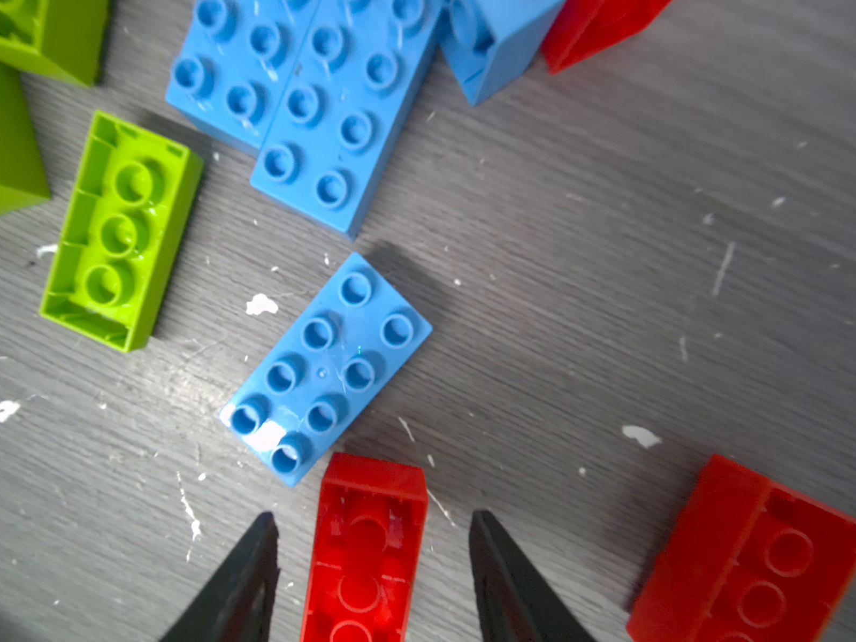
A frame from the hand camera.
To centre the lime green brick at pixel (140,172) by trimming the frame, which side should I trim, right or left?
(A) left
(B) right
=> (B) right
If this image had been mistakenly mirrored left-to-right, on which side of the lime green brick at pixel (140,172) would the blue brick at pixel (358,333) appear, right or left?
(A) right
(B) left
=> (B) left
